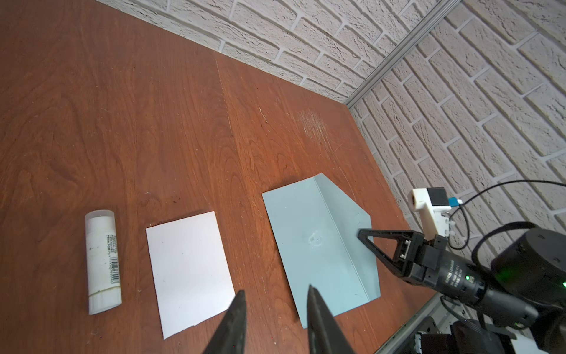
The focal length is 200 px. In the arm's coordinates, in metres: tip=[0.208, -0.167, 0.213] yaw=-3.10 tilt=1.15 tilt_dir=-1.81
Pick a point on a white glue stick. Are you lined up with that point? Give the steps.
White glue stick: pixel (105, 291)
Going straight down, the gripper lands at: (186, 321)
Offset right in the image ≈ -0.085 m
Offset up in the image ≈ 0.022 m
Image right, in the arm's axes = (cos(yaw), sin(yaw)) = (cos(-3.10), sin(-3.10)) = (-0.999, -0.042)
Image up, in the arm's axes = (-sin(yaw), cos(yaw)) = (0.042, -0.999)
Move = offset right × image right + offset up × image up = -0.085 × (-0.999, -0.042) + 0.022 × (0.042, -0.999) = (0.086, -0.018) m
New position = tip + move = (0.208, -0.167) + (0.086, -0.018) = (0.294, -0.185) m
Length of the move = √(0.086² + (-0.018)²) = 0.088 m
Lined up (within 0.02 m)? 0.088 ≥ 0.02, so no
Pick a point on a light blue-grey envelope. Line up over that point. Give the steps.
Light blue-grey envelope: pixel (317, 220)
Going straight down, the gripper lands at: (186, 321)
Offset right in the image ≈ 0.183 m
Offset up in the image ≈ 0.145 m
Image right, in the arm's axes = (cos(yaw), sin(yaw)) = (cos(-3.10), sin(-3.10)) = (-0.999, -0.042)
Image up, in the arm's axes = (-sin(yaw), cos(yaw)) = (0.042, -0.999)
Move = offset right × image right + offset up × image up = 0.183 × (-0.999, -0.042) + 0.145 × (0.042, -0.999) = (-0.177, -0.153) m
New position = tip + move = (0.208, -0.167) + (-0.177, -0.153) = (0.031, -0.320) m
Length of the move = √((-0.177)² + (-0.153)²) = 0.234 m
Lined up to begin with (within 0.02 m)? 0.234 ≥ 0.02, so no
